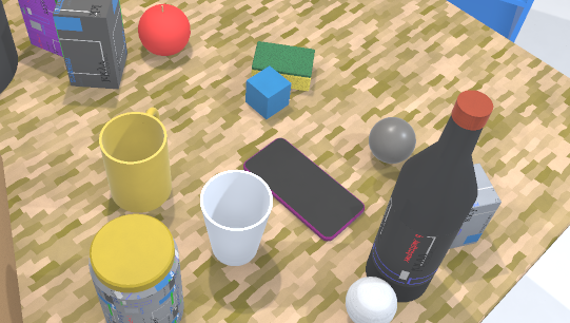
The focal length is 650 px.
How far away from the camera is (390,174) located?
873 millimetres

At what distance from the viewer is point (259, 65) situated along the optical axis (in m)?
0.928

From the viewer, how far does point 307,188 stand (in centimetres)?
83.9

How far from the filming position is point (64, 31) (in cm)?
84.0

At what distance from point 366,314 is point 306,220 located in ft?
0.501

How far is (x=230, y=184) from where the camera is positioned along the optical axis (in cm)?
74.5

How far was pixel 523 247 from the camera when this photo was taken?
822 mm

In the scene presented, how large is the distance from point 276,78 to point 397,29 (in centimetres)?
26.1

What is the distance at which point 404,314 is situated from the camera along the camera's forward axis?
0.755 m

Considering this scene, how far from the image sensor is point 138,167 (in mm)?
734

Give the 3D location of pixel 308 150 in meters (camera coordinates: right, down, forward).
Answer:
(0.031, -0.015, 0.887)

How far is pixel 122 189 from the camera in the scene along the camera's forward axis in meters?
0.770

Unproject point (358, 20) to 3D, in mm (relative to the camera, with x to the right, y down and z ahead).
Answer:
(119, -227, 1055)

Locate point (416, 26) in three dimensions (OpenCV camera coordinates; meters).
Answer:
(0.212, -0.216, 1.057)
